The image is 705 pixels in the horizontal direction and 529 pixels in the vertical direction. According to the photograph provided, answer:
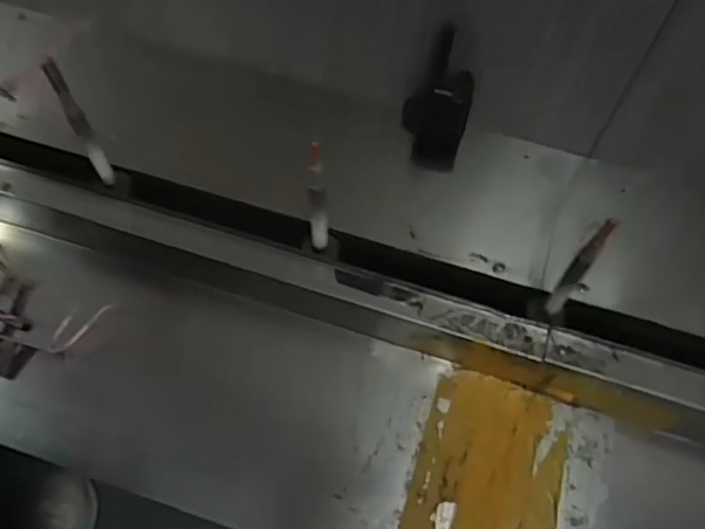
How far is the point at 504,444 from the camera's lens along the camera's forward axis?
2.322 ft

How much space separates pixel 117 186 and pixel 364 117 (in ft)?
1.045

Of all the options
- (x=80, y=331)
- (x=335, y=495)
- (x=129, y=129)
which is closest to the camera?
(x=335, y=495)

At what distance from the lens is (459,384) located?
0.742m

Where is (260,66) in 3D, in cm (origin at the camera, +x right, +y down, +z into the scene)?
(-11.8, -25.6, 84.5)

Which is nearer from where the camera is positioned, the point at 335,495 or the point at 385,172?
the point at 335,495

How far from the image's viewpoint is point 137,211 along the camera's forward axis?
2.734 ft

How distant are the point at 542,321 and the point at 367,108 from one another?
0.355m

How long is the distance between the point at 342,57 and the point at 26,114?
40.1cm

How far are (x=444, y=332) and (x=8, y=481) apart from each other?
2.842ft

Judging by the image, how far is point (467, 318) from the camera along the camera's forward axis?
2.270 feet

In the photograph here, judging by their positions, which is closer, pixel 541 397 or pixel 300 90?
pixel 541 397

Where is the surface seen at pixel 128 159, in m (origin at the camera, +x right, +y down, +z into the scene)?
(-0.285, -0.133, 0.832)

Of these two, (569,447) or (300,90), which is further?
(300,90)

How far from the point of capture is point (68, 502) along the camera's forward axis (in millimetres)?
1289

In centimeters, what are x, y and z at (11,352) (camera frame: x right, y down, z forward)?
(-38.8, 10.0, 74.5)

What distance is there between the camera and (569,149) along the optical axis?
80.3cm

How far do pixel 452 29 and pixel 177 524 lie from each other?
88.6 centimetres

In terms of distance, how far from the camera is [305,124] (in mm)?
866

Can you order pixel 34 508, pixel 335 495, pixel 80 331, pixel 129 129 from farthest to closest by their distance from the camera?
pixel 34 508 > pixel 129 129 > pixel 80 331 > pixel 335 495

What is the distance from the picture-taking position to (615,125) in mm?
750

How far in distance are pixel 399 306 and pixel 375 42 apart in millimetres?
345

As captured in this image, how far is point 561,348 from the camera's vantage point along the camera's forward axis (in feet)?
2.232
